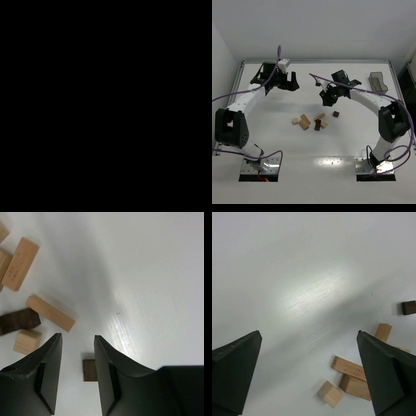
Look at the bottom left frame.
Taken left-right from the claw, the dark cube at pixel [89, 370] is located 0.02 metres right.
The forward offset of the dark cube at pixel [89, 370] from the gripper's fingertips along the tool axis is 0.02 metres.
